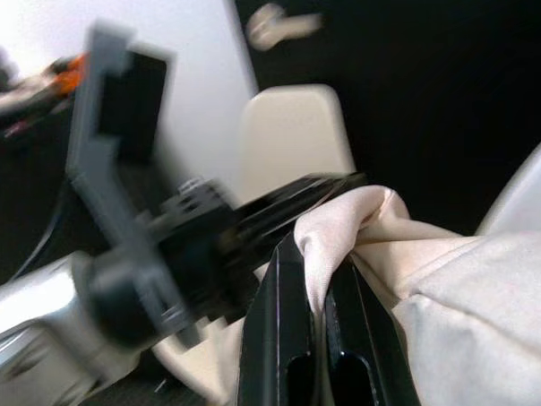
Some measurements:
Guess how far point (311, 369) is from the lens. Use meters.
roughly 0.066 m
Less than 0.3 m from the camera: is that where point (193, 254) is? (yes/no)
yes
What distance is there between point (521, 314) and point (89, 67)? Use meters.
roughly 0.124 m
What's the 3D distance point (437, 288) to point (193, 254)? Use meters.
roughly 0.081 m
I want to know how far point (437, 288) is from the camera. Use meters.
roughly 0.087 m
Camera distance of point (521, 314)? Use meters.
roughly 0.072 m
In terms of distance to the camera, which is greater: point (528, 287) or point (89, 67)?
point (89, 67)
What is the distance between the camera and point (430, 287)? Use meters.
roughly 0.088 m
